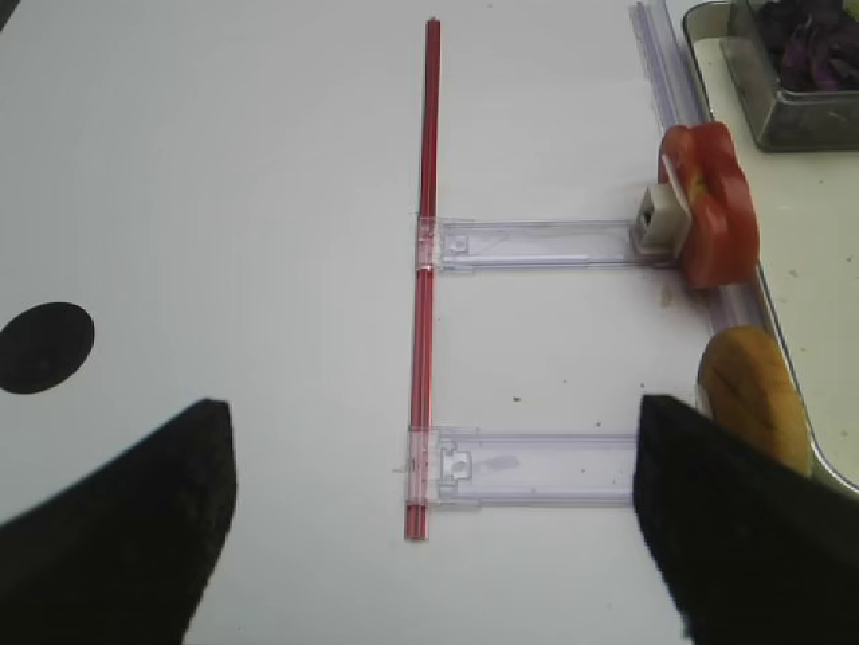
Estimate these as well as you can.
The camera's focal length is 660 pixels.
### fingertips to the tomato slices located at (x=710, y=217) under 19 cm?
No

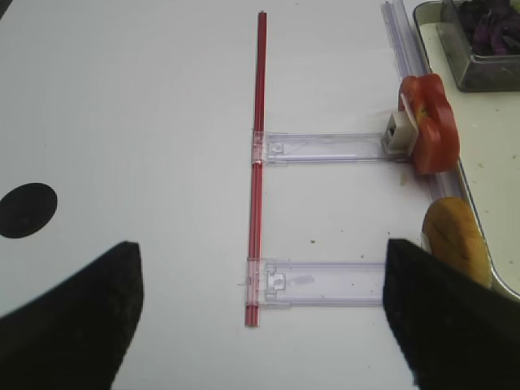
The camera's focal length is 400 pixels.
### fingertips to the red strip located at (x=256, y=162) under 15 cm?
No

